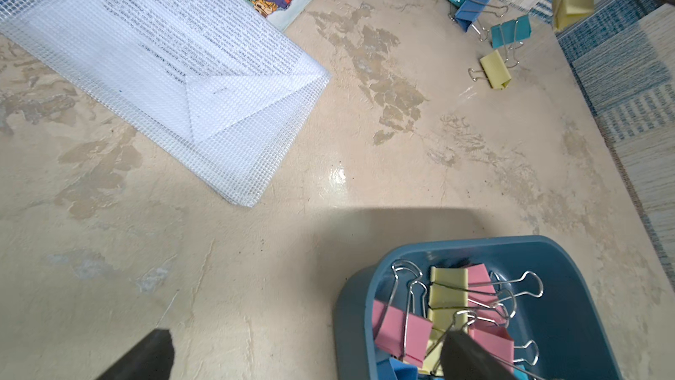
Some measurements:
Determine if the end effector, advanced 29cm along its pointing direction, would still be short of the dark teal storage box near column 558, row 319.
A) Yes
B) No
B

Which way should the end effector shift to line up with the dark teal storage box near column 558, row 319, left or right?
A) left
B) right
B

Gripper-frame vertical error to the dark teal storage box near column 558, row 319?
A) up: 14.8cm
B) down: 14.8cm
B

